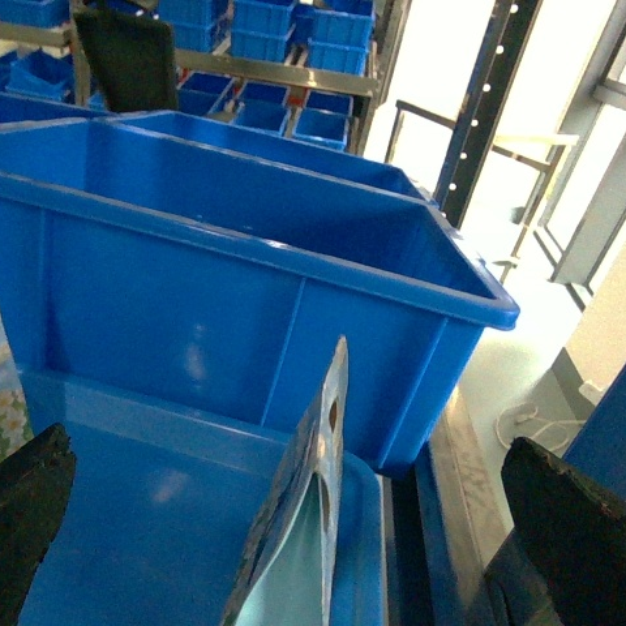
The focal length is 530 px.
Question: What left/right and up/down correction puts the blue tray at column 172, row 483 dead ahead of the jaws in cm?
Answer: Left 6.0 cm, down 21.7 cm

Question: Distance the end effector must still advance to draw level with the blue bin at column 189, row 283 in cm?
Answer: About 25.1 cm

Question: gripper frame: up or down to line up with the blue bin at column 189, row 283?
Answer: Down

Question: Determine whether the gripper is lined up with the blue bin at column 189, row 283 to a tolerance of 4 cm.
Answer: No

